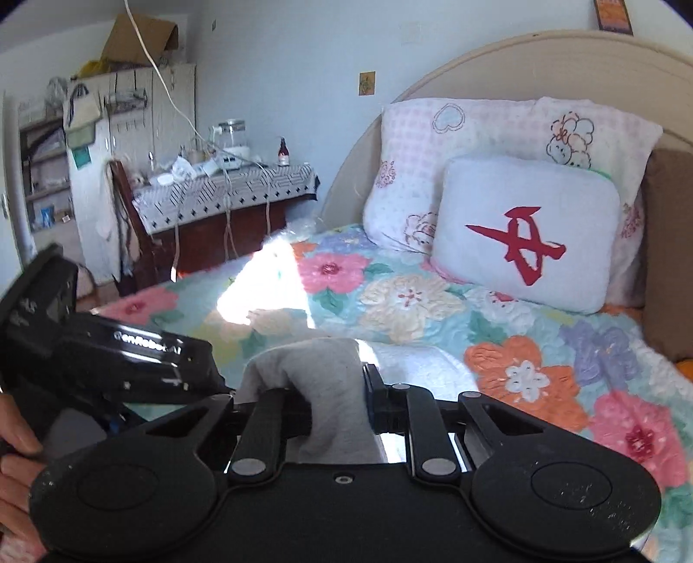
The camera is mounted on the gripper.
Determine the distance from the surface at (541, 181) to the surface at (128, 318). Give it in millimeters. 720
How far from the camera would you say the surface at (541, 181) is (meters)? 0.425
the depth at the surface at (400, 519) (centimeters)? 4.5
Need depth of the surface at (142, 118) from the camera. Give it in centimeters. 187.7
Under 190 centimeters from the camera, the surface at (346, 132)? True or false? true
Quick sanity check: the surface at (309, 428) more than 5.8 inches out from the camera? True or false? false
